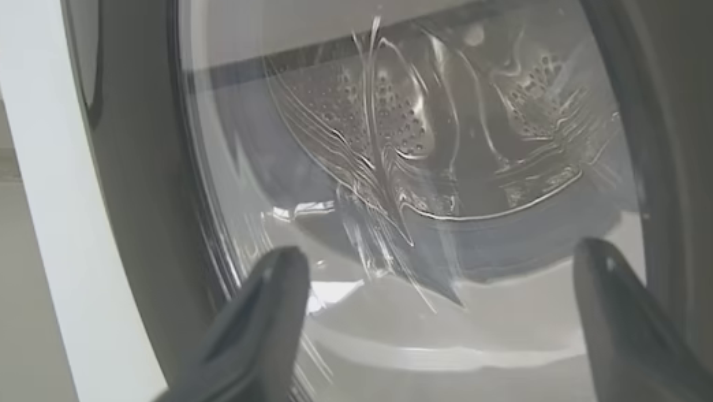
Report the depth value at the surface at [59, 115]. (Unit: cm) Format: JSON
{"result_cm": 45.5}
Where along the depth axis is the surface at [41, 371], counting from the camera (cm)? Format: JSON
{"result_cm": 85.9}
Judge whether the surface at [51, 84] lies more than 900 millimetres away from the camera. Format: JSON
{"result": false}
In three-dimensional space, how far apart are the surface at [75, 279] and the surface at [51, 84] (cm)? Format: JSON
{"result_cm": 14.5}
